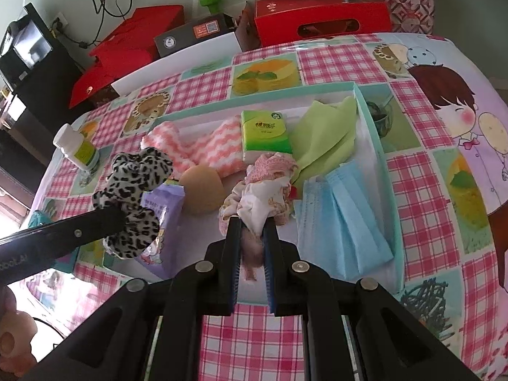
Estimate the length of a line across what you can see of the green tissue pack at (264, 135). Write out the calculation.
Actual size: about 4.7 cm
Edge pixels: (242, 137), (287, 134)
Size in the image = sqrt((287 - 242)^2 + (137 - 134)^2) = 45 px
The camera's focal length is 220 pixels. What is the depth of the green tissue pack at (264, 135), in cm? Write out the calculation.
Depth = focal length * actual size / size in the image = 220 * 4.7 / 45 = 23.0 cm
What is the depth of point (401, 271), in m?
0.117
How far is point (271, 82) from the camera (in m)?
0.329
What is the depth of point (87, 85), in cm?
61.8
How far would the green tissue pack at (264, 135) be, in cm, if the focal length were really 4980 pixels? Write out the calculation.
Depth = focal length * actual size / size in the image = 4980 * 4.7 / 45 = 520.1 cm
